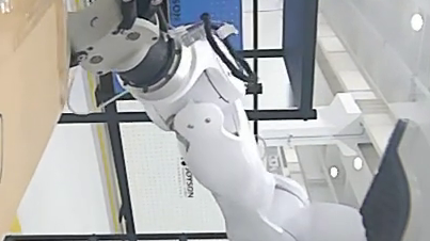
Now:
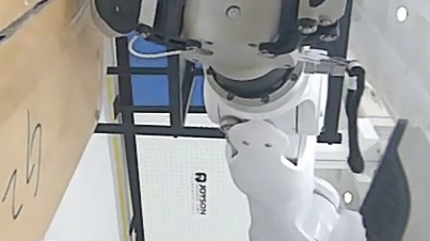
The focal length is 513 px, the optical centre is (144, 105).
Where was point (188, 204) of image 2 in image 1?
[175, 188]
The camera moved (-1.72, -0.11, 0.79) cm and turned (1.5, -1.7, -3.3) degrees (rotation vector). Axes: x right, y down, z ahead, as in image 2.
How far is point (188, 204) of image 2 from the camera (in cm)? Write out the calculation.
Match in image 1: (175, 188)
Lens distortion: small
With the camera's turn undone = (175, 188) rotated by (-1.5, 1.7, 3.3) degrees = (185, 204)
Parallax in x = 185 - 188 = -3 px, too small to triangulate
Estimated depth ≈ 373.7 cm
